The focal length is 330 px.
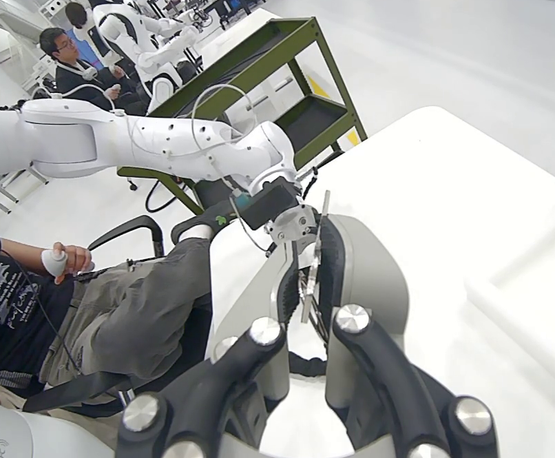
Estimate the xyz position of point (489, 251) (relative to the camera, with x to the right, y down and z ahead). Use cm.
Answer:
(28.6, 2.9, 41.0)

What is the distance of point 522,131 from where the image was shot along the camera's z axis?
1.200m

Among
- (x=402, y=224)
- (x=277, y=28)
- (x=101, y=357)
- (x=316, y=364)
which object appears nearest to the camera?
(x=316, y=364)

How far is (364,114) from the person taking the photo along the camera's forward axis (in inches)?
75.08

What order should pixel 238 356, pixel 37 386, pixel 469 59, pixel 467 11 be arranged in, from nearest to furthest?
pixel 238 356
pixel 37 386
pixel 469 59
pixel 467 11

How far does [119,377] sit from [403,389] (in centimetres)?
80.5

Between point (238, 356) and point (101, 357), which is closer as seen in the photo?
point (238, 356)

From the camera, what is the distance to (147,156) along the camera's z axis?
53.3 cm

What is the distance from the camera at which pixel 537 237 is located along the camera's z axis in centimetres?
34.3

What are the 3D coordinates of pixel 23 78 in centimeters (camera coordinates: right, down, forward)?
(-375.8, -221.5, 516.7)

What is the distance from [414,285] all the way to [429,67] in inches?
74.38

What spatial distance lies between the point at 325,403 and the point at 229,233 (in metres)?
0.464

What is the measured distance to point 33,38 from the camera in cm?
509.7

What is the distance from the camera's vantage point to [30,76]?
16.905ft

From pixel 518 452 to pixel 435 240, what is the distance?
28.3 cm

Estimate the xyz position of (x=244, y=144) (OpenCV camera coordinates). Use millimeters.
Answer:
(-51, -130, 515)

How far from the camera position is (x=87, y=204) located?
3.365 m

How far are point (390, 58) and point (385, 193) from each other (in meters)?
2.025

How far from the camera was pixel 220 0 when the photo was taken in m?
4.434

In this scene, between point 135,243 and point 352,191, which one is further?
point 135,243

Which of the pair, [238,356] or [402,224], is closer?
[238,356]

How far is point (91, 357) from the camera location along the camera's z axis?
74.6cm

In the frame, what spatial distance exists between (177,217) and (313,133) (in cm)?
139.9
